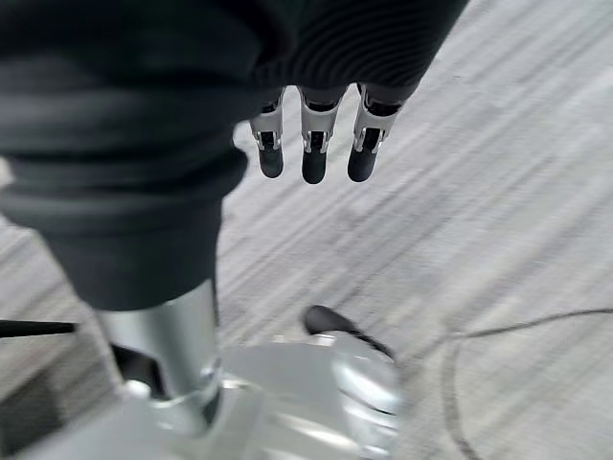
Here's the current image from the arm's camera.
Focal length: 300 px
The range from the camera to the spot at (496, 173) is 22.6 inches.
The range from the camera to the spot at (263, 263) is 24.2 inches.
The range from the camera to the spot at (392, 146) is 24.4 inches.
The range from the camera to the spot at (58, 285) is 27.5 inches.
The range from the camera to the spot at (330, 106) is 5.7 inches.
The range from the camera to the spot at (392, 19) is 2.5 inches.
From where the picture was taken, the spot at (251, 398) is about 9.3 inches away.
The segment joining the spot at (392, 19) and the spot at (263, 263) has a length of 22.2 inches.
